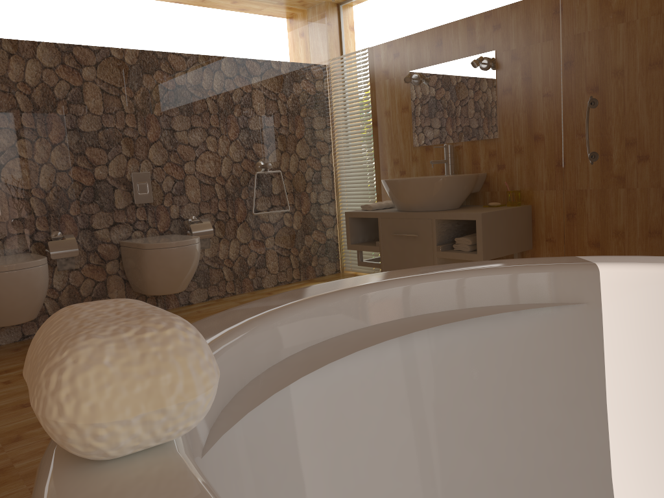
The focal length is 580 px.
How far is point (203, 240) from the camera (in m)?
3.858
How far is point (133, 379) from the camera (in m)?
0.338
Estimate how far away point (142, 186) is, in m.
3.717
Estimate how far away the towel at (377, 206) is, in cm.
402.6
